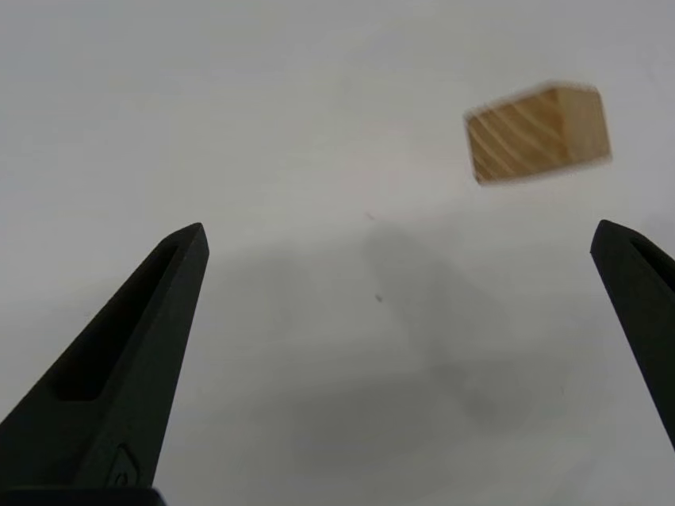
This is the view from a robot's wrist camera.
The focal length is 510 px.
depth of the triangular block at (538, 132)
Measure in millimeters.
160 mm

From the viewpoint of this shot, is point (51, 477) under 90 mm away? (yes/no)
yes

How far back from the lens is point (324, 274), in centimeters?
18.7 cm

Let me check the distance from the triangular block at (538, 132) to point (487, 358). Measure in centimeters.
8.1 cm

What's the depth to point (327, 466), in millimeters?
189 mm

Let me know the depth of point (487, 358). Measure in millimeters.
183 mm

